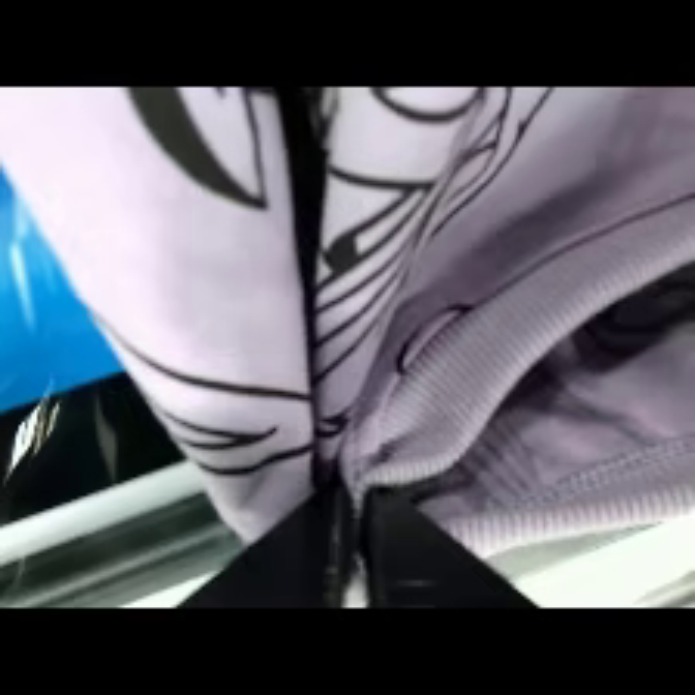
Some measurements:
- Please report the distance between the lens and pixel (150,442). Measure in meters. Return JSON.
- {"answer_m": 0.253}
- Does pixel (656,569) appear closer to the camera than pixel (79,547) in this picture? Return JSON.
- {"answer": false}
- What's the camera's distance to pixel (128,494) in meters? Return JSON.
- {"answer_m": 0.254}
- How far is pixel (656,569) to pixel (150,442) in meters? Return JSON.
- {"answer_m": 0.227}
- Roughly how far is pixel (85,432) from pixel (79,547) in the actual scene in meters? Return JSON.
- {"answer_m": 0.044}
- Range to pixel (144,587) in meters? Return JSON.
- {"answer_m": 0.266}
